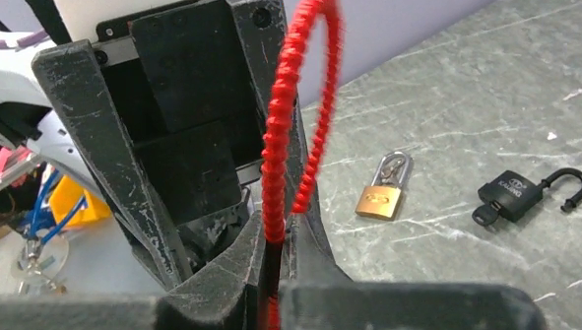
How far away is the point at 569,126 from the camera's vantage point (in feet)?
1.79

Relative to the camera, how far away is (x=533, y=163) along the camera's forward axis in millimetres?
537

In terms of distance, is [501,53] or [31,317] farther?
[501,53]

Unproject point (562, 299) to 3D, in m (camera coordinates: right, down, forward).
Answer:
(0.279, 0.138, 0.428)

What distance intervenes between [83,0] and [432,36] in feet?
2.40

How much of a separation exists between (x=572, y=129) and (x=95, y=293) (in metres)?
0.82

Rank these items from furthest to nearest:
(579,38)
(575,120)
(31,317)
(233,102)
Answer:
(579,38) → (575,120) → (233,102) → (31,317)

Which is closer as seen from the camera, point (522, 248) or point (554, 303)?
point (554, 303)

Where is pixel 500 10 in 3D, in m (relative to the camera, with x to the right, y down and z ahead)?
(0.370, -0.272, 0.744)

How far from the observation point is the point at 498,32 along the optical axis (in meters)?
0.71

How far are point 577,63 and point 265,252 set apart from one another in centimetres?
66.6

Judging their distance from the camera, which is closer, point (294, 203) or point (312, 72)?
point (294, 203)

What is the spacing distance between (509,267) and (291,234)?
443 millimetres

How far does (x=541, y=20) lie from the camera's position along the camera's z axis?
68.4 cm

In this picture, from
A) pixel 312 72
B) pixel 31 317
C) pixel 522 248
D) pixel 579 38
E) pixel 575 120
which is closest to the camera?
pixel 31 317

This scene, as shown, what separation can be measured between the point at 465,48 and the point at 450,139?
204mm

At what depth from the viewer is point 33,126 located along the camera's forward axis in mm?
480

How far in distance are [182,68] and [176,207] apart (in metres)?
0.07

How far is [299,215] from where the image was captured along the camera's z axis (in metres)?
0.14

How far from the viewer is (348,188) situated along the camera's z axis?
0.66 metres

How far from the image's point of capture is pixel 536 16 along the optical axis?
0.70 m

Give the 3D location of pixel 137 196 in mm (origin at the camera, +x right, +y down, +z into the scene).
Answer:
(-59, 12, 164)

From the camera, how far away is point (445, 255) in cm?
51.8
